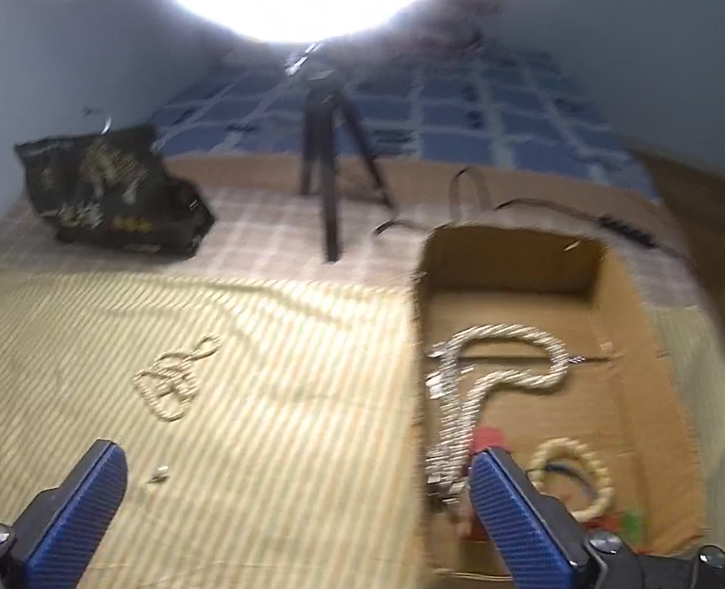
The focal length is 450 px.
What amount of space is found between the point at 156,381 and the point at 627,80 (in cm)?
180.4

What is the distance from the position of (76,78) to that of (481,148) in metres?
0.74

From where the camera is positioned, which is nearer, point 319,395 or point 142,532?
point 142,532

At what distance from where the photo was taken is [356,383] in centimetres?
31.9

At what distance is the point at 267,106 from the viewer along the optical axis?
802 mm

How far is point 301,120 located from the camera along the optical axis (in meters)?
0.73

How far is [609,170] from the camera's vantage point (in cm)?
61.7

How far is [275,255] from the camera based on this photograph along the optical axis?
17.17 inches

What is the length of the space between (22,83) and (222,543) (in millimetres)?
756

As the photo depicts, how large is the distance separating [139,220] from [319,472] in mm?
312

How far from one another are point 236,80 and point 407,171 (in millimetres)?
678

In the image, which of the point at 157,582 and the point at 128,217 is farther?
the point at 128,217

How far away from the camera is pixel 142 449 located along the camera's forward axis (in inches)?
10.80

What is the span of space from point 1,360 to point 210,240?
0.853ft

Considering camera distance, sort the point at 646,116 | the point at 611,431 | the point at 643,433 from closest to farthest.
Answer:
the point at 643,433 < the point at 611,431 < the point at 646,116

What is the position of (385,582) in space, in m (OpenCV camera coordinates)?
(0.019, 0.164, 0.216)

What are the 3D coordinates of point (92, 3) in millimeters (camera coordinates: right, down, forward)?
(-501, -597, 618)

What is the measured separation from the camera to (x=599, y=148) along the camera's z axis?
2.245 ft

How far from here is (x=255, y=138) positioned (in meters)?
0.68

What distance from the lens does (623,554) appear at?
63mm

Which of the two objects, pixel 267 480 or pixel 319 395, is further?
pixel 319 395

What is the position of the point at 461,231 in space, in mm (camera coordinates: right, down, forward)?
(81, -51, 353)

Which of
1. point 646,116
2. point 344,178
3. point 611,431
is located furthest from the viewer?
point 646,116
